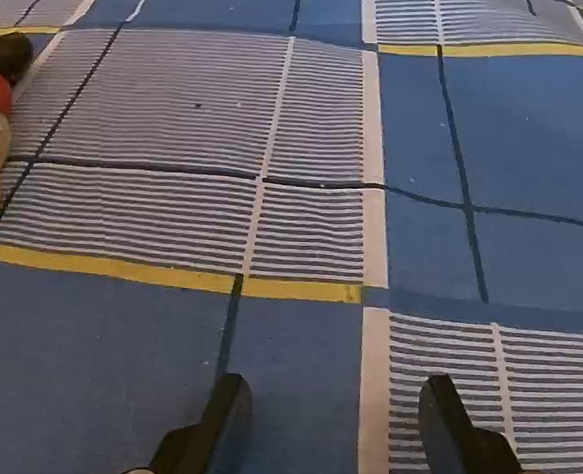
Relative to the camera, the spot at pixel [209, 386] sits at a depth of 12.6 cm.
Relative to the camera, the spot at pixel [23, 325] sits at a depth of 13.3 cm.
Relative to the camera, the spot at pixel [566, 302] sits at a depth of 14.9 cm.
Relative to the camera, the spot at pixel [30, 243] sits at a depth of 15.3 cm.
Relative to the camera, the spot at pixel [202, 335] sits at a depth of 13.6 cm.
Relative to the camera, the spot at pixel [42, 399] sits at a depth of 11.9 cm.
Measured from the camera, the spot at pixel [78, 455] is 11.0 cm away.
